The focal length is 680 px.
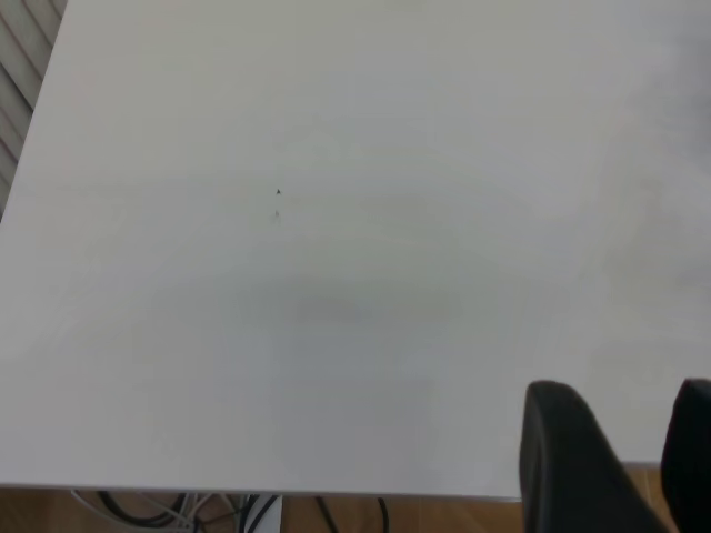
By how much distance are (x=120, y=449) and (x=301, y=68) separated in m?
0.353

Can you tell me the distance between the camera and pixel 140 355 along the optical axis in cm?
49.9

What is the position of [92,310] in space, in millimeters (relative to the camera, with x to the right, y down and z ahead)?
(-203, 27, 515)

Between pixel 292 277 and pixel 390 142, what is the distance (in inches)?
5.76

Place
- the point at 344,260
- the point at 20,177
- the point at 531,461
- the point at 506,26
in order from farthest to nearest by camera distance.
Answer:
the point at 506,26, the point at 20,177, the point at 344,260, the point at 531,461

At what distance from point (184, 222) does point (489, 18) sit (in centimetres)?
33.3

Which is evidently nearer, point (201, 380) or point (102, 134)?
point (201, 380)

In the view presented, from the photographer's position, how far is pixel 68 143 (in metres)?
0.580

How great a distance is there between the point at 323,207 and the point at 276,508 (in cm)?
100.6

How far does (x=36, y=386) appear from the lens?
491 mm

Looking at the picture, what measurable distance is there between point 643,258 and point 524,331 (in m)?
0.112

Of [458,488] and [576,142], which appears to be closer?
[458,488]

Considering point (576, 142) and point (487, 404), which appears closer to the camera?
point (487, 404)

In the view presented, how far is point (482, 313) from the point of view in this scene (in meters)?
0.506

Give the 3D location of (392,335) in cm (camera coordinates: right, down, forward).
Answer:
(2.2, 4.5, 50.0)

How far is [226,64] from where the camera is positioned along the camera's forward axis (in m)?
0.613

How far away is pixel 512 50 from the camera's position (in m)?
0.613

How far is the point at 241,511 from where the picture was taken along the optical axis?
4.539 ft

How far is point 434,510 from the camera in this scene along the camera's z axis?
138.5 cm

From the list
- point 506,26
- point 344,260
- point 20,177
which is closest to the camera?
point 344,260

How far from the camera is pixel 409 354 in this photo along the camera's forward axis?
49.4 cm

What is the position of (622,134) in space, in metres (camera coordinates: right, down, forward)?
(0.216, -0.117, 0.571)

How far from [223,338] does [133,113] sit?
22.7 cm
